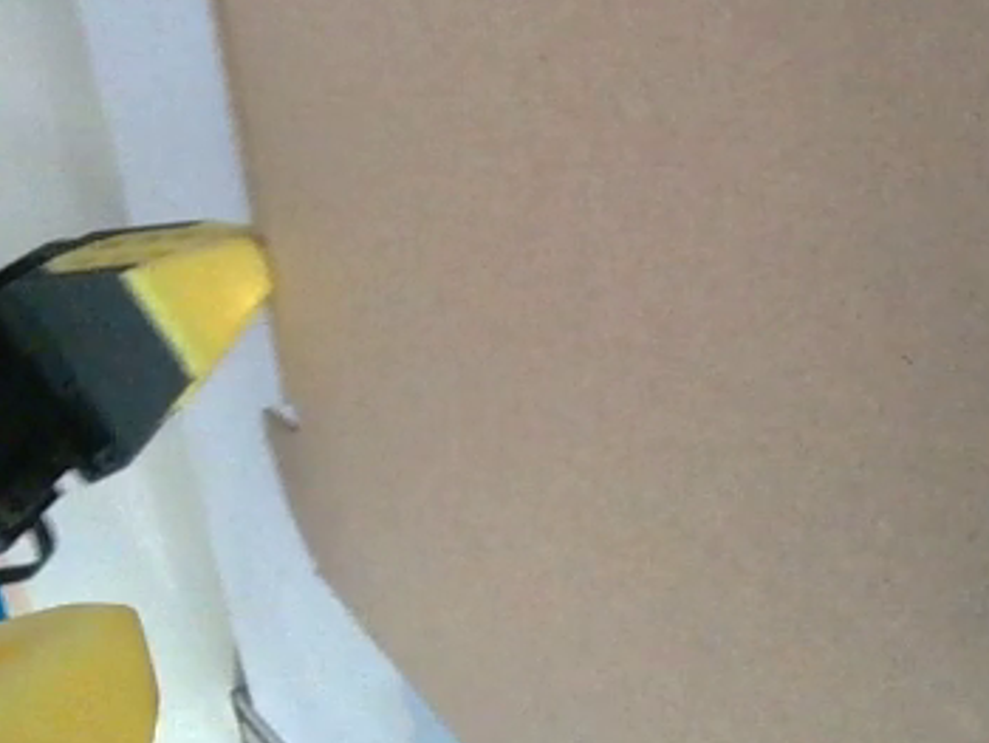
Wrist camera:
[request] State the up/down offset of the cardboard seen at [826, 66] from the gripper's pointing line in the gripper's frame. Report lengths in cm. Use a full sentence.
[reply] In the eye-in-hand camera, the up/down gap between the gripper's aim and the cardboard seen at [826, 66] is 3.5 centimetres up.
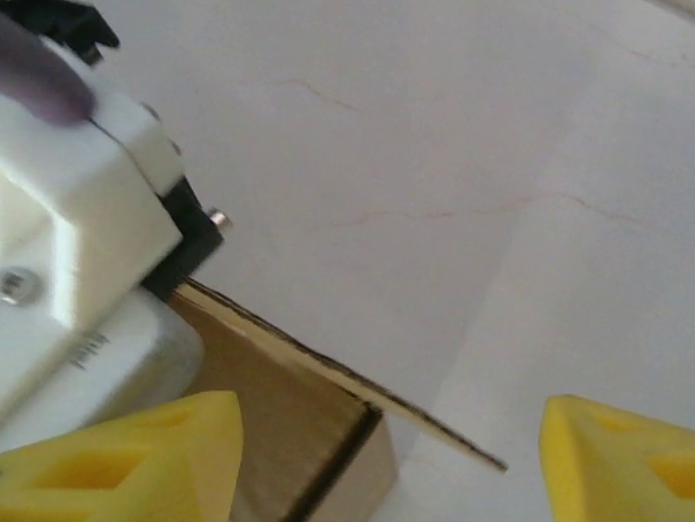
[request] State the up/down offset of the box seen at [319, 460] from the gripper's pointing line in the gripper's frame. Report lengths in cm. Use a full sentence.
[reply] In the eye-in-hand camera, the up/down gap between the gripper's aim and the box is 5.9 centimetres down.
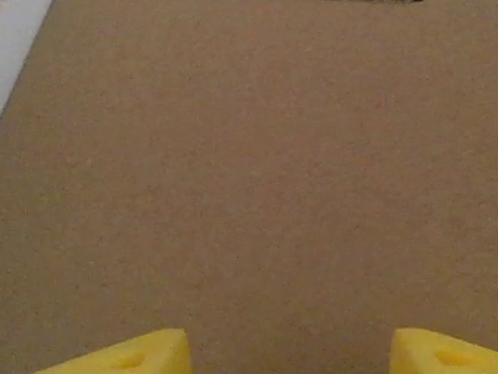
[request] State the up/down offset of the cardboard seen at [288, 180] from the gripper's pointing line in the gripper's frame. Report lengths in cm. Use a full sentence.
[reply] In the eye-in-hand camera, the up/down gap between the gripper's aim and the cardboard seen at [288, 180] is 1.0 centimetres up.
